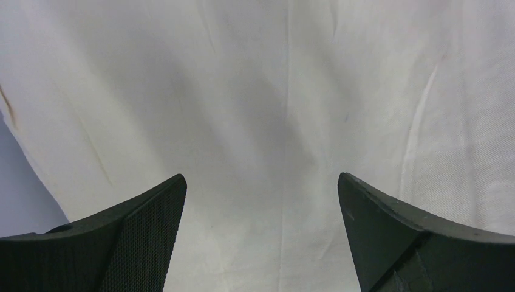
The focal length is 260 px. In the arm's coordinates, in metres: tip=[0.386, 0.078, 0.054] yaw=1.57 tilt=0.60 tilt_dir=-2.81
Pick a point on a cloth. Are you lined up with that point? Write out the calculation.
Cloth: at (256, 95)
Where the gripper would land, going straight down: (272, 159)
Gap right in the picture ≈ -0.011 m
Gap up in the picture ≈ 0.043 m
Picture right, in the arm's axes = (cos(yaw), sin(yaw)) = (cos(1.57), sin(1.57)) = (0.001, 1.000)
Picture up, in the arm's axes = (-sin(yaw), cos(yaw)) = (-1.000, 0.001)
Move = gap right × picture right + gap up × picture up = -0.011 × (0.001, 1.000) + 0.043 × (-1.000, 0.001) = (-0.043, -0.011) m
New position = tip + move = (0.386, 0.078) + (-0.043, -0.011) = (0.343, 0.067) m
Distance to move = √((-0.043)² + (-0.011)²) = 0.044 m
Lined up (within 0.02 m)? 0.044 ≥ 0.02, so no
